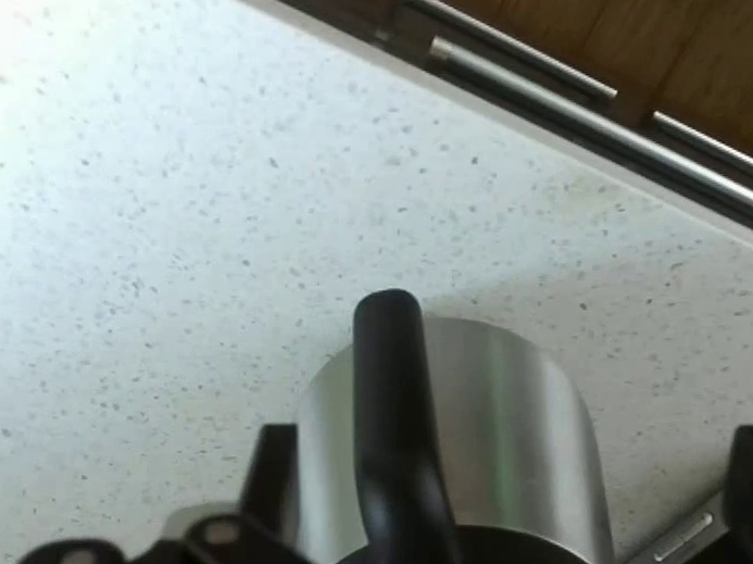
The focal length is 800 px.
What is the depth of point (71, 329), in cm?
39.9
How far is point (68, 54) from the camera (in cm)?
33.1
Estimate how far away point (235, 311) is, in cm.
39.0
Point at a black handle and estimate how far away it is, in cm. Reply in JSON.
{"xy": [406, 513], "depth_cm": 24.8}
